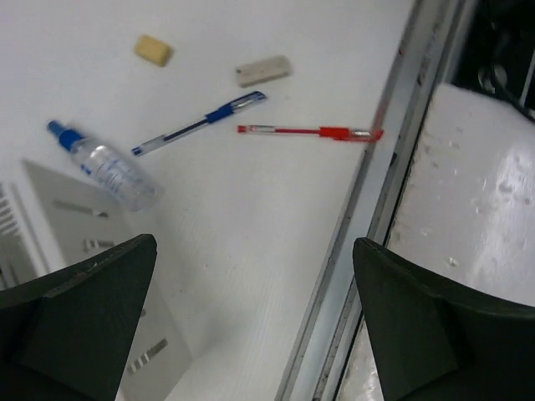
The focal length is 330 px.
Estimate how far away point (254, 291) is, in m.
0.317
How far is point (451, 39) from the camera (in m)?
0.354
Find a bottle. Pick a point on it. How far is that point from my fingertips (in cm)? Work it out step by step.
Where the fingertips would meet: pixel (251, 242), depth ~ 14.9 cm
Bottle: pixel (121, 179), depth ~ 31.1 cm
Forward = object depth - fingertip depth = 31.1 - 14.9 = 16.2 cm
Right of the fingertips ~ -13.0 cm
Down from the fingertips ~ -4.2 cm
Total distance = sqrt(forward**2 + right**2 + down**2) = sqrt(16.2**2 + (-13.0)**2 + (-4.2)**2) = 21.2 cm
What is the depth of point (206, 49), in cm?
35.5
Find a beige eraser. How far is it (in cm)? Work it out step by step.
Location: (151, 49)
Edges: (138, 42), (169, 58)
Span in the image = sqrt((169 - 138)**2 + (58 - 42)**2) = 35 px
True span ~ 3.6 cm
Distance from the camera = focal length * true span / span in the image = 330 * 3.6 / 35 = 33.9 cm
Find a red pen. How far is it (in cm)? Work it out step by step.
Location: (335, 133)
Edges: (237, 127), (381, 136)
Span in the image = sqrt((381 - 237)**2 + (136 - 127)**2) = 144 px
True span ~ 15.0 cm
Distance from the camera = focal length * true span / span in the image = 330 * 15.0 / 144 = 34.4 cm
